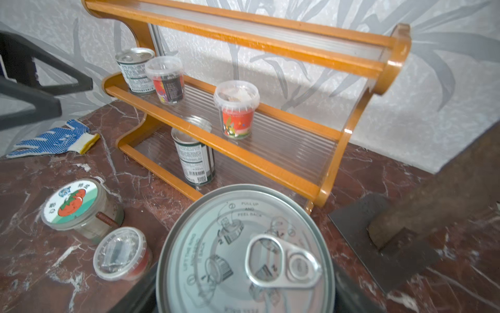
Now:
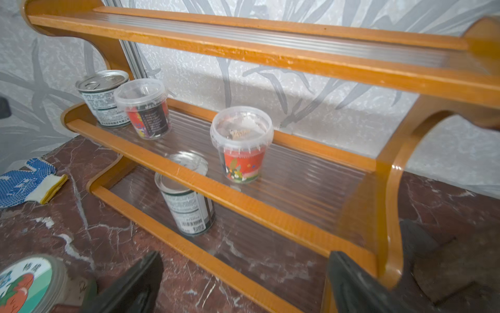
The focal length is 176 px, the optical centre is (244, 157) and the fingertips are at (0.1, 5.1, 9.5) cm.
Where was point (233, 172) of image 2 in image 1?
[228, 129]
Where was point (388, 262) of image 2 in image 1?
[321, 188]
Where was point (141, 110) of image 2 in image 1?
[164, 79]
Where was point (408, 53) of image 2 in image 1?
[346, 46]
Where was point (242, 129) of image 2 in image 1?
[237, 96]
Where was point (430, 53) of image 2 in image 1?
[363, 46]
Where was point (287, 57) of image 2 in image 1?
[261, 43]
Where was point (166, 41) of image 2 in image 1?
[186, 28]
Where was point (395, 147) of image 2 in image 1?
[350, 118]
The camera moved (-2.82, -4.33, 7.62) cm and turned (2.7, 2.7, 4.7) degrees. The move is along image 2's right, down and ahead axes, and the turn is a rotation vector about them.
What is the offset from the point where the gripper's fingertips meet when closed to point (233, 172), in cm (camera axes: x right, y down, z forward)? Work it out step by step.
Same point in image 1: (228, 129)
Lens distortion: small, but non-square pixels can throw off triangulation
Estimated depth ≈ 20.8 cm
Right of the camera ≈ -1.3 cm
Down from the camera ≈ 1.6 cm
From the fingertips = (right, down, depth) - fingertips = (-1.3, 1.6, 20.8) - (0.1, 5.1, 9.5) = (-1.4, -3.5, 11.3) cm
Between the fingers? no
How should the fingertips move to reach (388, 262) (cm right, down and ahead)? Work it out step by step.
Same point in image 1: (321, 188)
Lens distortion: small
Without the rotation = (321, 188) rotated by (-2.7, -2.7, -4.7) degrees = (314, 190)
Parallax in x = 314 - 388 = -74 px
Pixels from centre = 314 - 244 = 70 px
Depth = (focal length × move right - pixels from centre × move ahead) / parallax = (176 × (-2.82) - 70 × 7.62) / (-74) = (-496.32 - 533.4) / (-74) = -1029.72 / (-74) = 13.9 cm
Right of the camera ≈ 11.5 cm
Down from the camera ≈ 7.7 cm
From the fingertips = (right, down, depth) - fingertips = (11.5, 7.7, 13.9) - (0.1, 5.1, 9.5) = (11.4, 2.6, 4.4) cm
Between the fingers? no
